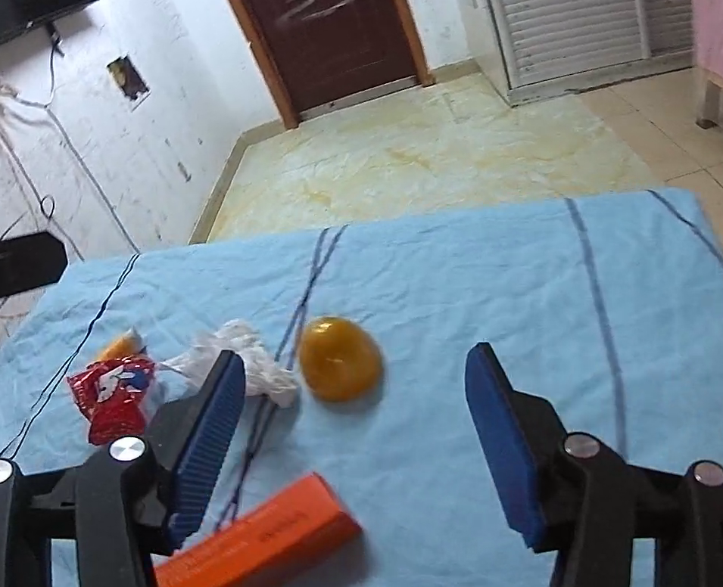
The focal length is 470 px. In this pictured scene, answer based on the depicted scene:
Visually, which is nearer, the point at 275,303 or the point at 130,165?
the point at 275,303

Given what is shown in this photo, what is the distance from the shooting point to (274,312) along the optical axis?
11.18 inches

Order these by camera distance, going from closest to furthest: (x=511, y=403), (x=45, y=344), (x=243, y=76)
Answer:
(x=511, y=403) < (x=45, y=344) < (x=243, y=76)

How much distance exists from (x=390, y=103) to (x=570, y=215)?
2.367 m

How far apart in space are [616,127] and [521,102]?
510 mm

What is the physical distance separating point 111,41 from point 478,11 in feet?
5.238

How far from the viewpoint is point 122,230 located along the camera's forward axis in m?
1.409

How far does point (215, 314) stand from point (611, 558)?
28.2 centimetres

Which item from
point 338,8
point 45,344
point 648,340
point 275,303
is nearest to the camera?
point 648,340

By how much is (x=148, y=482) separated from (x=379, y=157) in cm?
201.8

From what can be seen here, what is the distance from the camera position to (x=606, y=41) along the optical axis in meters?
1.682

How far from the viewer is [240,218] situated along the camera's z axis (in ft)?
6.576

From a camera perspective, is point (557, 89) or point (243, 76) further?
point (243, 76)

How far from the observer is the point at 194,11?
207.1 cm

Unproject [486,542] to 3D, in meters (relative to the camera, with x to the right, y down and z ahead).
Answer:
(0.046, 0.094, 0.151)

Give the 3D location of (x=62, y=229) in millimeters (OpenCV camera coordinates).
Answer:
(-863, -163, 1135)

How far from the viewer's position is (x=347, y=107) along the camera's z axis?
253.7 centimetres

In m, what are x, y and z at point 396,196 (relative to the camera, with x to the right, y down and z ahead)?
(0.132, -0.365, 1.725)

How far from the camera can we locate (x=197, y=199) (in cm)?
197.4

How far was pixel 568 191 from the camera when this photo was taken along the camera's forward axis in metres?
1.412

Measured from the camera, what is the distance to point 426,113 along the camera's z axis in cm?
217.4

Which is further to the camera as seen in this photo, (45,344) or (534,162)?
(534,162)

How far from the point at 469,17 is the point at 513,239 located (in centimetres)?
222.6
